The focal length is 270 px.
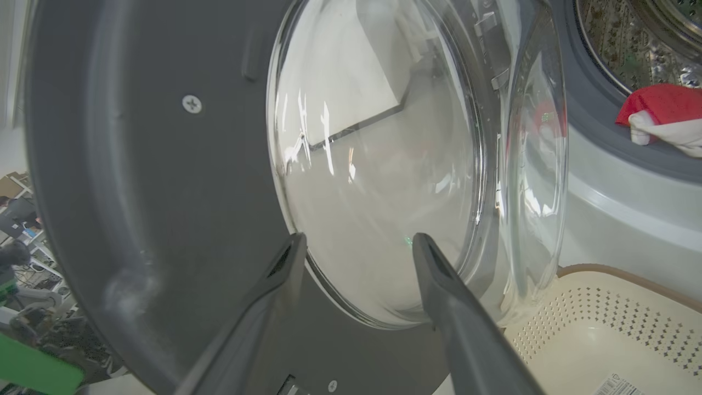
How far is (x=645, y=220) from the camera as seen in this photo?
0.325 metres

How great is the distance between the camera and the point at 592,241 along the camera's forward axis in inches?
16.30

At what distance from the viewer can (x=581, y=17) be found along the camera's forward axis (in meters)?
0.302

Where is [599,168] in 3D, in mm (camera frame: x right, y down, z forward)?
(334, -66, 345)

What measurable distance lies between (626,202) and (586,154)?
8.2cm

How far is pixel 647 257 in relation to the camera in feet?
1.116

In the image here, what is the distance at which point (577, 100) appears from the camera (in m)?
0.312

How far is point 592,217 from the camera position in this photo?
0.385 meters

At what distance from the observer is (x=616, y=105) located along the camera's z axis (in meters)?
0.316

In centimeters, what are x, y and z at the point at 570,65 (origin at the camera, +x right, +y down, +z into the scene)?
(26.1, -18.0, 30.4)

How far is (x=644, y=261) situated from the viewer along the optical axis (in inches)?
13.78

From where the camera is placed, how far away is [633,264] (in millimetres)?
370

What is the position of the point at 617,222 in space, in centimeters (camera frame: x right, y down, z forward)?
(36.6, 0.6, 35.2)

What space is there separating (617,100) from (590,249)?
23.7 centimetres
